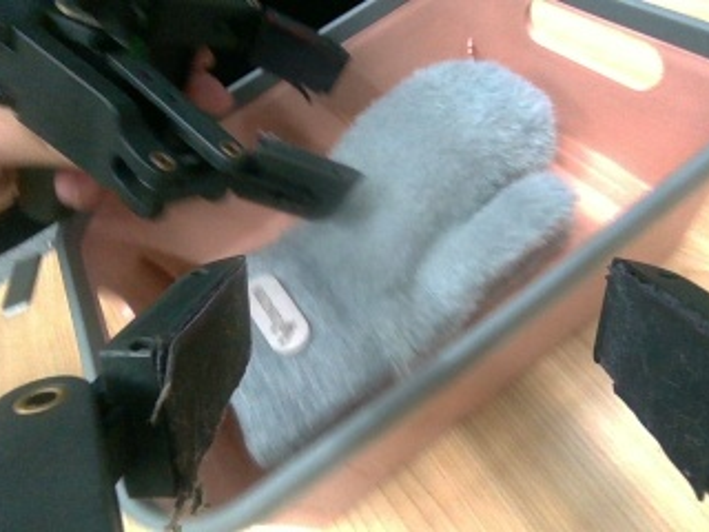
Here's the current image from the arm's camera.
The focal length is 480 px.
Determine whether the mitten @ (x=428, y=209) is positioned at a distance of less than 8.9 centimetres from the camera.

no

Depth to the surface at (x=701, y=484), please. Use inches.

~2.7 inches

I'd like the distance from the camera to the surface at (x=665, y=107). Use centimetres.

~21.1 centimetres

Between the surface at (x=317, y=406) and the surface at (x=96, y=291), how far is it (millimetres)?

~119 millimetres

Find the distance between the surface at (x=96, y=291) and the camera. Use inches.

~8.9 inches

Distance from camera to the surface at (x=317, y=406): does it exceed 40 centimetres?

no

